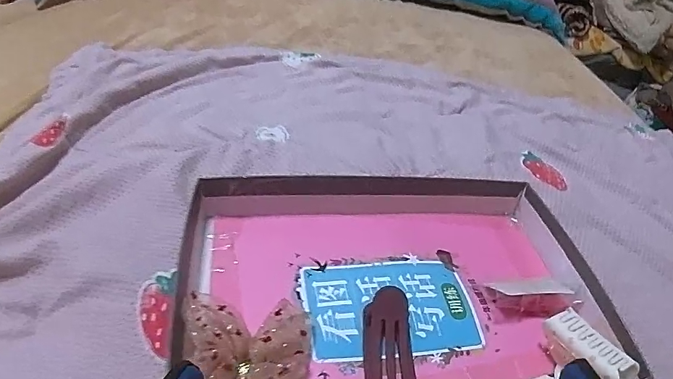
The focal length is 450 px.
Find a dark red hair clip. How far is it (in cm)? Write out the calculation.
Location: (392, 368)
Opposite edges: (364, 372), (414, 364)
Span in pixels = √((414 - 364)² + (372 - 364)²) = 51 px
Actual span ≈ 3.3 cm
Depth = focal length × actual span / span in pixels = 450 × 3.3 / 51 = 29.1 cm
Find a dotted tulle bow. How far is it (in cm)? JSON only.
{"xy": [253, 353], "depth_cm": 23.9}
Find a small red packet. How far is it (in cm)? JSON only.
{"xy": [525, 296], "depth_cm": 32.0}
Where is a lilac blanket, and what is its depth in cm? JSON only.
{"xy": [90, 219], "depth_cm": 30.9}
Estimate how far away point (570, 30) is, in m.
1.42
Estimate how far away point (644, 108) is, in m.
1.42
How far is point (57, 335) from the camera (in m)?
0.24
